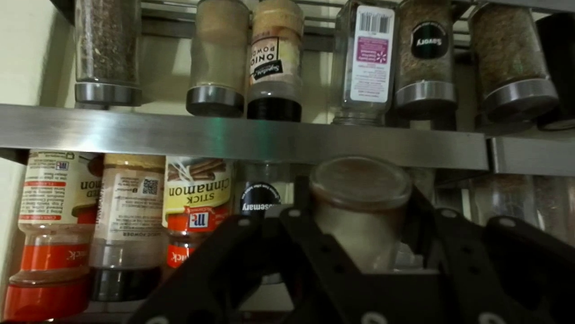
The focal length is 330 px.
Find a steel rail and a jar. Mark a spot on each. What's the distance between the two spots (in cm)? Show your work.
Steel rail: at (242, 137), depth ≈ 19.5 cm
Jar: at (359, 238), depth ≈ 14.2 cm
Difference in the image plane ≈ 7.5 cm
Depth difference = 19.5 - 14.2 = 5.3 cm
Distance = √(difference in the image plane² + depth difference²) = √(7.5² + 5.3²) = 9.2 cm
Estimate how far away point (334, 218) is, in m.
0.140
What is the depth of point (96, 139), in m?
0.183
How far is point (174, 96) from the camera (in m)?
0.280
